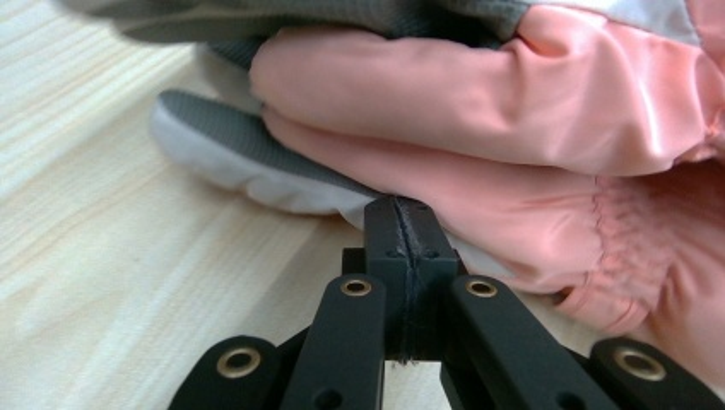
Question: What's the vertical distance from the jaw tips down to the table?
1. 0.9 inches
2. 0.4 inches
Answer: 1

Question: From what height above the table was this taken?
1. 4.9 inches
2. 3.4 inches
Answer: 1

